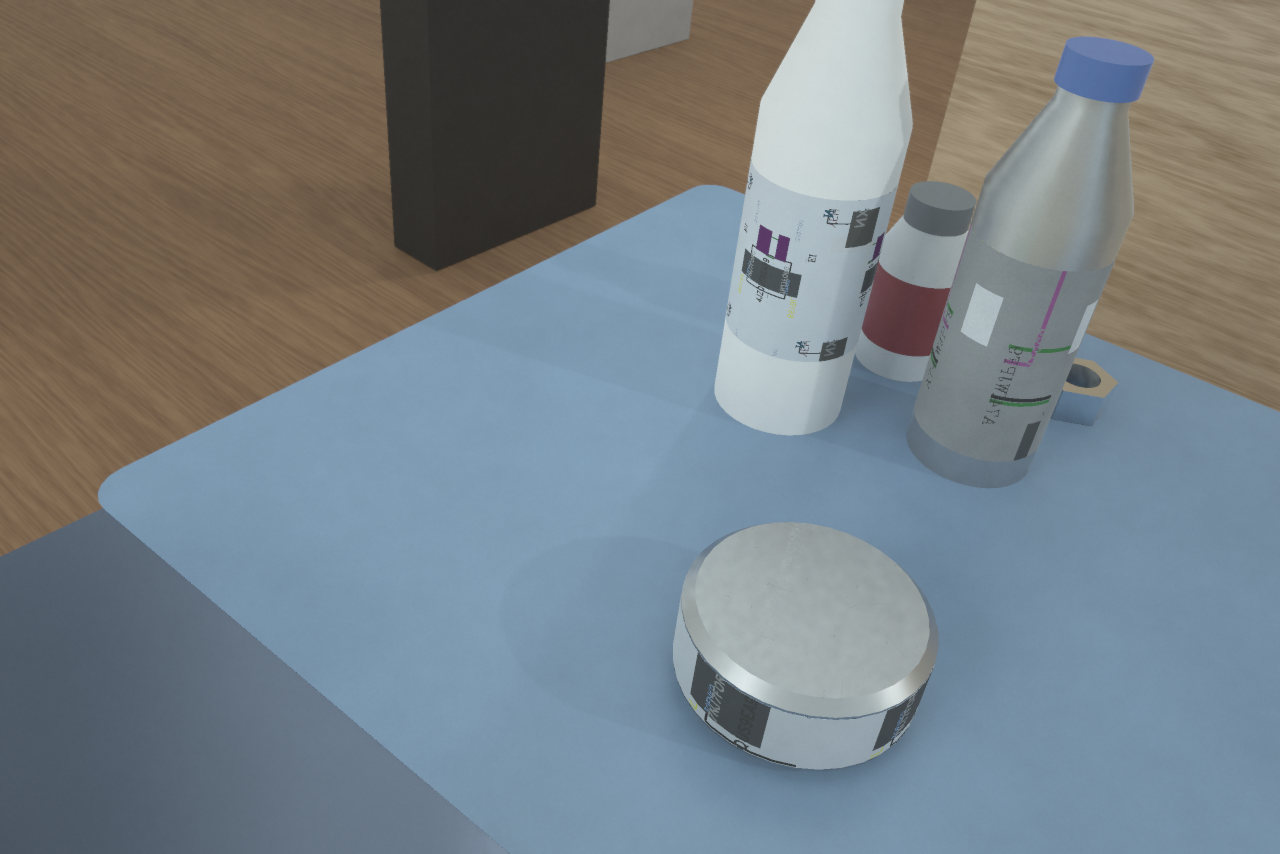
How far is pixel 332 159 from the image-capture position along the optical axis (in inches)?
86.39

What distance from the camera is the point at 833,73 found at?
384 mm

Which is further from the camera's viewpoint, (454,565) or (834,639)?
(454,565)

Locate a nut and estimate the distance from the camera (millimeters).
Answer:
(1084,393), 492 millimeters

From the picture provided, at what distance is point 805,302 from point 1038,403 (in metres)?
0.104

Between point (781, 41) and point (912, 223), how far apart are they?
2824 mm

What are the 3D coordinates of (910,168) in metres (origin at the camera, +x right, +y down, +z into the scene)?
(0.623, -0.596, 2.428)

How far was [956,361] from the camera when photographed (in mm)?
433

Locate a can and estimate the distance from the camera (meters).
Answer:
(803, 645), 0.331 meters

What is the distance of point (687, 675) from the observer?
0.343 meters

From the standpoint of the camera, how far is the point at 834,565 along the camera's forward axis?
0.360m

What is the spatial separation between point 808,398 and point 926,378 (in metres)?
0.051

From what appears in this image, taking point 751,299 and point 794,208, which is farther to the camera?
point 751,299

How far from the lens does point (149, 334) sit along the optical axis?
164.2 centimetres

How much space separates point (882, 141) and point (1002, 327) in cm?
8.7

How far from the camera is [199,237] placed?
1892mm

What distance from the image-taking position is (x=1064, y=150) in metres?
0.376

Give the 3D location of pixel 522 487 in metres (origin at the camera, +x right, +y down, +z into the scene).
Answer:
(-0.048, 0.025, 0.430)

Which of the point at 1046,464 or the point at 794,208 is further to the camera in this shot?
the point at 1046,464
